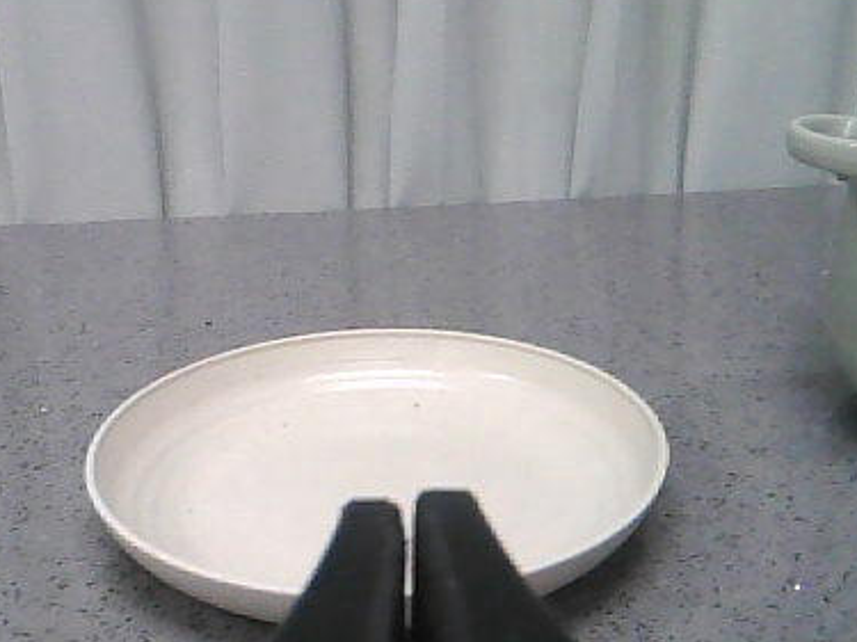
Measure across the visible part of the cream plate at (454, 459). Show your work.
Actual size: about 19.2 cm
Edges: (92, 499), (662, 437)
Size in the image = sqrt((662 - 92)^2 + (499 - 437)^2) = 573 px
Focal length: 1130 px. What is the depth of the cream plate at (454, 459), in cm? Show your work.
Distance from the camera = focal length * actual size / size in the image = 1130 * 19.2 / 573 = 37.9 cm
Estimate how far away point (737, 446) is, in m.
0.444
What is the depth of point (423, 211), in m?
0.800
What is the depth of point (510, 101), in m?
0.811
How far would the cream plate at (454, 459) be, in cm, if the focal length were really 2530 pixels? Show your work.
Distance from the camera = focal length * actual size / size in the image = 2530 * 19.2 / 573 = 84.8 cm
